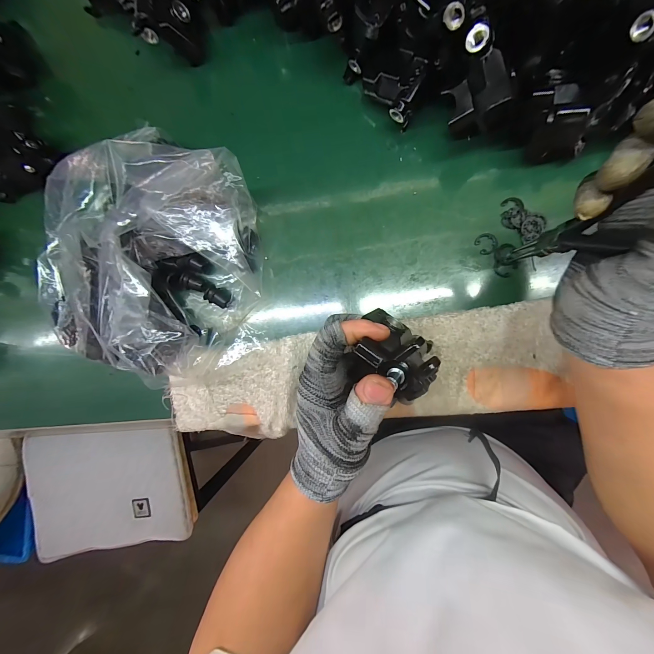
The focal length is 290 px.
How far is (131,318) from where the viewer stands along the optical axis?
26.2 cm

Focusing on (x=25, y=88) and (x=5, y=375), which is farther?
(x=5, y=375)

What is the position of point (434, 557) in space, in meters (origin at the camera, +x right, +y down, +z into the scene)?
(0.077, 0.165, 0.206)

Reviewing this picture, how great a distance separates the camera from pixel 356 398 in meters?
0.183

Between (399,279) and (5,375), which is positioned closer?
(399,279)

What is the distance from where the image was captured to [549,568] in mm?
188

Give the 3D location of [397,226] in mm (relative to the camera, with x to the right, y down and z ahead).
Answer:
(70, -99, 285)

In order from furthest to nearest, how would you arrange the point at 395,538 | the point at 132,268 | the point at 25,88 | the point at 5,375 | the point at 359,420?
the point at 5,375, the point at 25,88, the point at 132,268, the point at 395,538, the point at 359,420

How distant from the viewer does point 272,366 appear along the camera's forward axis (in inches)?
11.49

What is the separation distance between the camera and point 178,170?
0.713 ft

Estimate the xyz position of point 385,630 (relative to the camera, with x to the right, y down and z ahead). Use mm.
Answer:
(37, 190, 180)

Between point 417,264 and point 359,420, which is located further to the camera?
point 417,264

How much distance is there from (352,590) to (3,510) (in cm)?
114.5

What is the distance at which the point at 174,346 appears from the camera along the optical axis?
0.286 m

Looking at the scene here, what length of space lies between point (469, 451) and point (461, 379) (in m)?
0.104

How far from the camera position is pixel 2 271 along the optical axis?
36.0 cm

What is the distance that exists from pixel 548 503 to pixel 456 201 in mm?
309

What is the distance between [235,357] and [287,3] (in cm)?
33.6

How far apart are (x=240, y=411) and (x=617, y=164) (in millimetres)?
342

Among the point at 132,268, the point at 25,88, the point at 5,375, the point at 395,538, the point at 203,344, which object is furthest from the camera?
the point at 5,375

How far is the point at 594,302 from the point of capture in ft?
0.508

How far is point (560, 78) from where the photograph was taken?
232 millimetres

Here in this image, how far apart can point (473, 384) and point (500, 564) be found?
12.8cm
